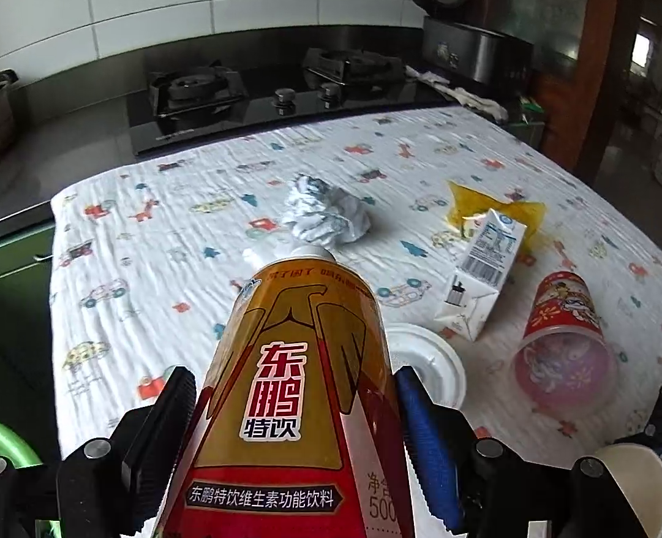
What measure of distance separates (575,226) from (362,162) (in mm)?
323

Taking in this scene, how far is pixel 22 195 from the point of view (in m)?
0.48

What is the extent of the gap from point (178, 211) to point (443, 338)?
32.7 centimetres

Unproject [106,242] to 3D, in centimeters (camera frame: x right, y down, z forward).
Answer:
(-25.5, -3.2, 37.7)

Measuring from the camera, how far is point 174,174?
48.5cm

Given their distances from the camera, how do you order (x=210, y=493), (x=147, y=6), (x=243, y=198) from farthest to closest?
(x=147, y=6) > (x=243, y=198) > (x=210, y=493)

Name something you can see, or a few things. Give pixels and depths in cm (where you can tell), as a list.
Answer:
- cup [634,475]
- gas stove [261,89]: 80.5 cm

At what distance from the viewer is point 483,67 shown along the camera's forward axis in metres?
0.83

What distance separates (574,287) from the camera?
274 millimetres

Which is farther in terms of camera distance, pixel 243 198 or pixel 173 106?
pixel 173 106

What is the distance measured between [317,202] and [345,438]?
0.26 metres

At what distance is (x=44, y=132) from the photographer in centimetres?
68.1

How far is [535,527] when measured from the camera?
19.1cm

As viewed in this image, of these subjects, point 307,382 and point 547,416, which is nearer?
point 307,382

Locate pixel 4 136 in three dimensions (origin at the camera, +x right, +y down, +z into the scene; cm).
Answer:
(-76.2, -32.4, 60.3)

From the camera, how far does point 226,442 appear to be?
0.257 ft

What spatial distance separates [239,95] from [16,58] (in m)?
0.65

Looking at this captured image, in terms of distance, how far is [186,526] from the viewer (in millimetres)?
59
